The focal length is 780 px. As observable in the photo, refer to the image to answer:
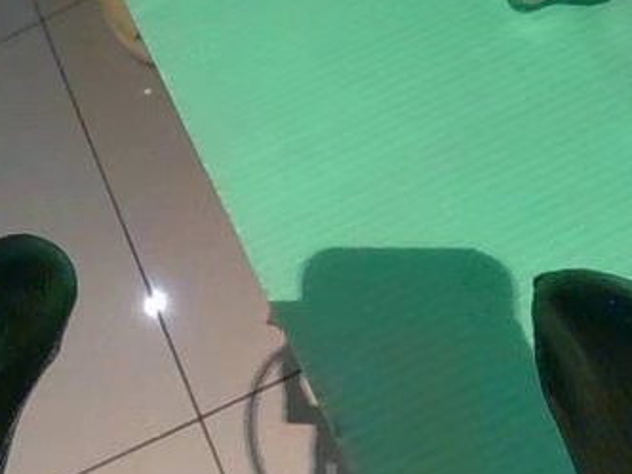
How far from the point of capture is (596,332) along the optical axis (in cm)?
9.0

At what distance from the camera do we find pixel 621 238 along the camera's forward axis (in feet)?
0.573

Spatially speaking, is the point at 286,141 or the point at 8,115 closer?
the point at 286,141

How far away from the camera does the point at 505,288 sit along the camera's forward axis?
0.172 metres

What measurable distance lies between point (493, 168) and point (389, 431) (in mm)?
65

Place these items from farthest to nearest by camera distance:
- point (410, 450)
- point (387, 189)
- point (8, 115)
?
point (8, 115) → point (387, 189) → point (410, 450)

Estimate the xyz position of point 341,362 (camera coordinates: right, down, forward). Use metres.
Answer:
(0.005, 0.027, 0.168)

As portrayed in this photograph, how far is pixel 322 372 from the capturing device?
0.548 ft

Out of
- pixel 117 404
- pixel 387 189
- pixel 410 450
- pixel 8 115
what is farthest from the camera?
pixel 8 115

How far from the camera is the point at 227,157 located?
18.7 cm

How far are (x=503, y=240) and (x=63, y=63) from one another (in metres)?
0.775

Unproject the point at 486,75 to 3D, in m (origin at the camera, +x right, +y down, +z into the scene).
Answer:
(0.041, -0.039, 0.191)

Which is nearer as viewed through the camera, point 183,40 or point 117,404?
point 183,40

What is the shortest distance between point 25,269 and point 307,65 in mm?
119

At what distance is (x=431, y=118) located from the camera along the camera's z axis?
0.616 feet

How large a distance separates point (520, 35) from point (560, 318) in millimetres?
115

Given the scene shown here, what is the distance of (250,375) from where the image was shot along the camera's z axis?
72.6cm

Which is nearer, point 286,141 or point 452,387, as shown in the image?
point 452,387

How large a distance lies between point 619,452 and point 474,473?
77mm

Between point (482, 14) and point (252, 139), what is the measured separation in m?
0.066

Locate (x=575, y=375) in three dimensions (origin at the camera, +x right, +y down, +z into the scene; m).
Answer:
(0.030, 0.016, 0.094)

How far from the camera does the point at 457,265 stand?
0.174 meters

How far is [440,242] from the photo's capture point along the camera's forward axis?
0.176 m
